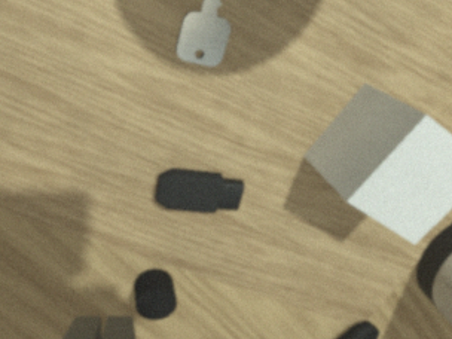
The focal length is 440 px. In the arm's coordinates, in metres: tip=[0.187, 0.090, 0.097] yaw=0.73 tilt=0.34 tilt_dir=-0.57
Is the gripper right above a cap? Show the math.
Cap: at (155, 295)
Going straight down, the gripper lands at: (105, 126)
Offset right in the image ≈ 0.022 m
Offset up in the image ≈ -0.089 m
Image right, in the arm's axes = (cos(yaw), sin(yaw)) = (cos(0.73), sin(0.73)) = (0.745, 0.667)
Image up, in the arm's axes = (-sin(yaw), cos(yaw)) = (-0.667, 0.745)
Move = offset right × image right + offset up × image up = 0.022 × (0.745, 0.667) + (-0.089) × (-0.667, 0.745) = (0.076, -0.052) m
Target = tip + move = (0.187, 0.090) + (0.076, -0.052) = (0.263, 0.038) m
Distance to move = √(0.076² + (-0.052)²) = 0.092 m
Lined up (within 0.02 m)? 0.092 ≥ 0.02, so no
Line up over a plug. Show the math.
Plug: at (198, 191)
Going straight down, the gripper lands at: (105, 126)
Offset right in the image ≈ 0.043 m
Offset up in the image ≈ -0.032 m
Image right, in the arm's axes = (cos(yaw), sin(yaw)) = (cos(0.73), sin(0.73)) = (0.745, 0.667)
Image up, in the arm's axes = (-sin(yaw), cos(yaw)) = (-0.667, 0.745)
Move = offset right × image right + offset up × image up = 0.043 × (0.745, 0.667) + (-0.032) × (-0.667, 0.745) = (0.053, 0.005) m
Target = tip + move = (0.187, 0.090) + (0.053, 0.005) = (0.240, 0.095) m
Distance to move = √(0.053² + 0.005²) = 0.053 m
Lined up to begin with (within 0.02 m)? 0.053 ≥ 0.02, so no
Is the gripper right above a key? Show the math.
Key: at (207, 23)
Going straight down, the gripper lands at: (105, 126)
Offset right in the image ≈ 0.044 m
Offset up in the image ≈ 0.045 m
Image right, in the arm's axes = (cos(yaw), sin(yaw)) = (cos(0.73), sin(0.73)) = (0.745, 0.667)
Image up, in the arm's axes = (-sin(yaw), cos(yaw)) = (-0.667, 0.745)
Move = offset right × image right + offset up × image up = 0.044 × (0.745, 0.667) + 0.045 × (-0.667, 0.745) = (0.003, 0.063) m
Target = tip + move = (0.187, 0.090) + (0.003, 0.063) = (0.190, 0.153) m
Distance to move = √(0.003² + 0.063²) = 0.063 m
Lined up (within 0.02 m)? 0.063 ≥ 0.02, so no
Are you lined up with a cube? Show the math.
Cube: at (394, 162)
Going straight down, the gripper lands at: (105, 126)
Offset right in the image ≈ 0.113 m
Offset up in the image ≈ -0.002 m
Image right, in the arm's axes = (cos(yaw), sin(yaw)) = (cos(0.73), sin(0.73)) = (0.745, 0.667)
Image up, in the arm's axes = (-sin(yaw), cos(yaw)) = (-0.667, 0.745)
Move = offset right × image right + offset up × image up = 0.113 × (0.745, 0.667) + (-0.002) × (-0.667, 0.745) = (0.086, 0.074) m
Target = tip + move = (0.187, 0.090) + (0.086, 0.074) = (0.273, 0.164) m
Distance to move = √(0.086² + 0.074²) = 0.113 m
Lined up (within 0.02 m)? 0.113 ≥ 0.02, so no
